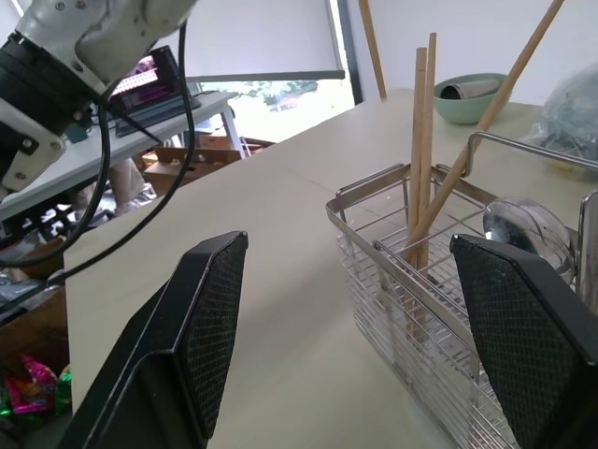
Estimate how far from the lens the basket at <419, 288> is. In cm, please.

Approximately 19.3cm.

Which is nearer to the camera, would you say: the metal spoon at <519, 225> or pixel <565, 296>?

Pixel <565, 296> is the nearer one.

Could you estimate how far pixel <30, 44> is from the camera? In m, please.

It's about 0.206m away.

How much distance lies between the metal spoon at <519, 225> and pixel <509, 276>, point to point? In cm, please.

Straight line: 11.9cm.

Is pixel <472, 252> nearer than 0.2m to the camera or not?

Yes.

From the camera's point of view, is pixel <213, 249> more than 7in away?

No.

